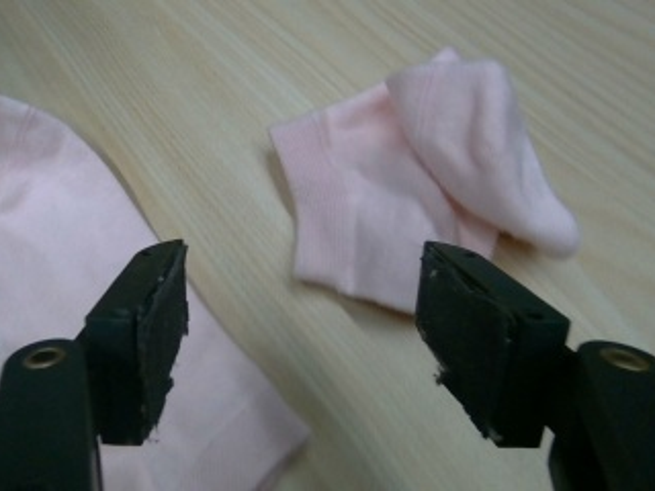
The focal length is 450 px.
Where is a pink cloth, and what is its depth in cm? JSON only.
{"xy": [412, 168], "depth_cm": 15.4}
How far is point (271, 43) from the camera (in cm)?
19.8
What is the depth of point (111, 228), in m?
0.16
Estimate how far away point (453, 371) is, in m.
0.08
